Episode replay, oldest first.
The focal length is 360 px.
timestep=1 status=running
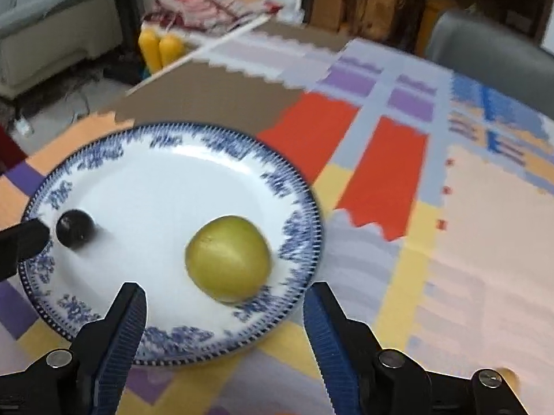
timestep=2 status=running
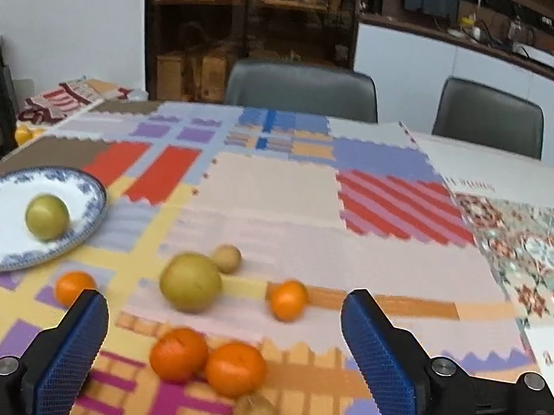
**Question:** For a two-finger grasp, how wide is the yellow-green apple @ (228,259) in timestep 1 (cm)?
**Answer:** 4.7 cm

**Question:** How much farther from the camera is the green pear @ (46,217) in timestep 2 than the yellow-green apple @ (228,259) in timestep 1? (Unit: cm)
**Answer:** 14.7 cm

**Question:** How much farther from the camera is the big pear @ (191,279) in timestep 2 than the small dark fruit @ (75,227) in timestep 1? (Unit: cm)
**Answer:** 4.6 cm

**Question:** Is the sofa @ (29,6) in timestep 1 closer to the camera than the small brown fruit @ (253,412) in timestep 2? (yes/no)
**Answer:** no

